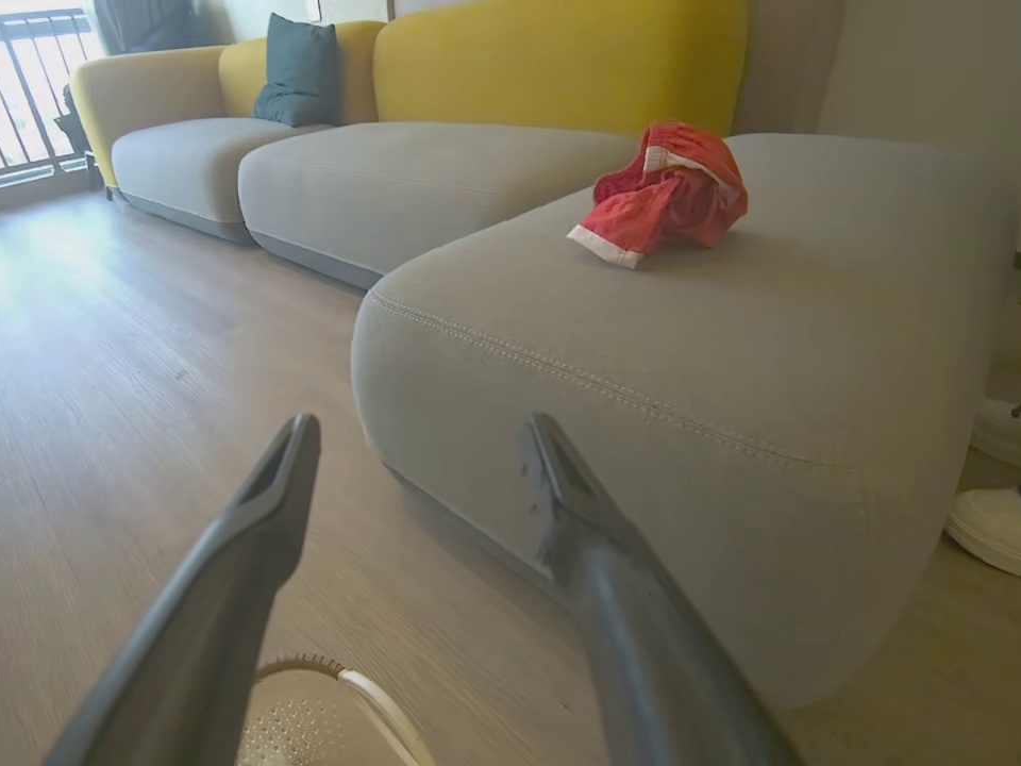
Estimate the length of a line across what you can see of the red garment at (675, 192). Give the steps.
Actual span ≈ 15.2 cm
Opposite edges: (608, 261), (724, 143)
Span in the image = √((724 - 608)² + (261 - 143)²) = 165 px
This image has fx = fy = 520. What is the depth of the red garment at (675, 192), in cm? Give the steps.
Distance from the camera = focal length · actual span / span in the image = 520 · 15.2 / 165 = 47.9 cm
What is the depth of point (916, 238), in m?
0.524
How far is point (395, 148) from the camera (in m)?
1.234
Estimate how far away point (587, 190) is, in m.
0.743
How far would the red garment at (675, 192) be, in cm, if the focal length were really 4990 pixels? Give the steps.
Distance from the camera = focal length · actual span / span in the image = 4990 · 15.2 / 165 = 459.7 cm
